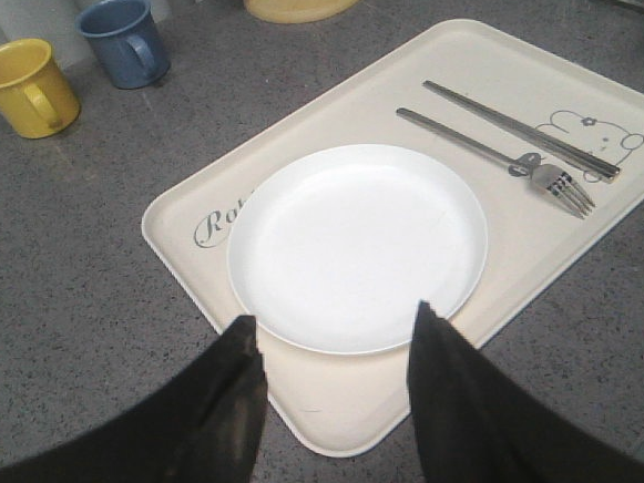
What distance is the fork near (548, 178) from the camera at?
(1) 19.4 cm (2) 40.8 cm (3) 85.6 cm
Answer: 2
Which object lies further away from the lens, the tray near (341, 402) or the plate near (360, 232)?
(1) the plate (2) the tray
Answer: 1
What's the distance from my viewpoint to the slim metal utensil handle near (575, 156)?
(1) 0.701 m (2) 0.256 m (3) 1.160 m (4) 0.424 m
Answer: 4
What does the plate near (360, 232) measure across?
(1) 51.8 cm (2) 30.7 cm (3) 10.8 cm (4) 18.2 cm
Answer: 4
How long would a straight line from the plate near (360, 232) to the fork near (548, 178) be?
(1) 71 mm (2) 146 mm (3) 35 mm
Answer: 2
